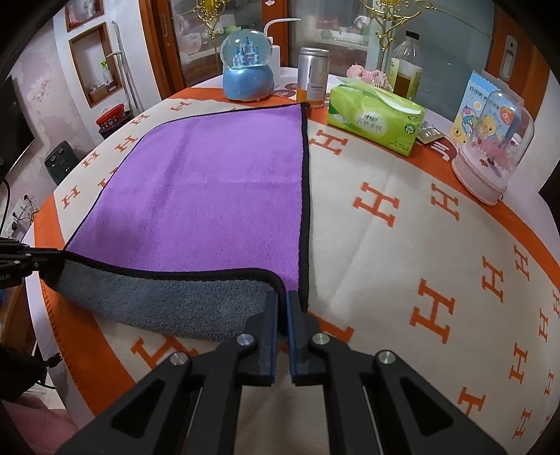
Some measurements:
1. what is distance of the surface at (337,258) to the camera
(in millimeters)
172 mm.
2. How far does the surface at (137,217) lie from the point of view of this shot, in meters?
0.194 m.
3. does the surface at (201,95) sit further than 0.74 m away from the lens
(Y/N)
N.
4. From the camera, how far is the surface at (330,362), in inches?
2.4 in.
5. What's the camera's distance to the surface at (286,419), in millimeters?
107 mm.
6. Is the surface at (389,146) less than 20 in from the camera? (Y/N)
Y.
